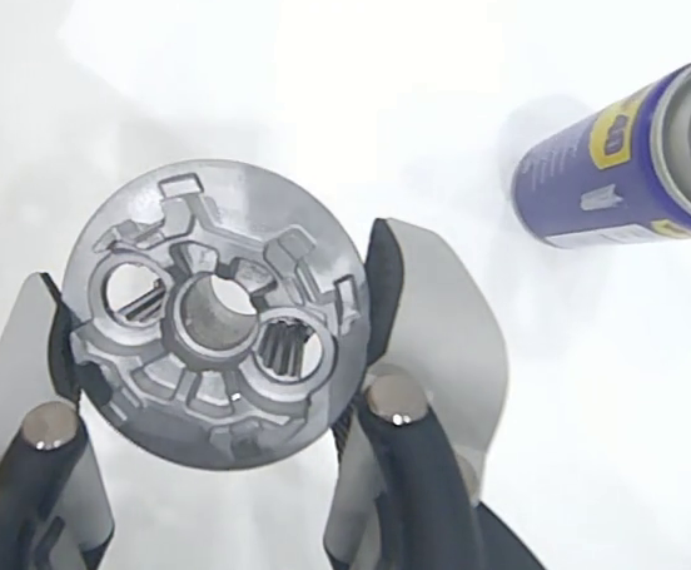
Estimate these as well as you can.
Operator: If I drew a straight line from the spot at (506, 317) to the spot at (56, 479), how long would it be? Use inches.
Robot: about 8.2 inches
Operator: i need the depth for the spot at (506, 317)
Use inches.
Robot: about 10.1 inches
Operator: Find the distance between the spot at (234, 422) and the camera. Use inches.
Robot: about 4.0 inches
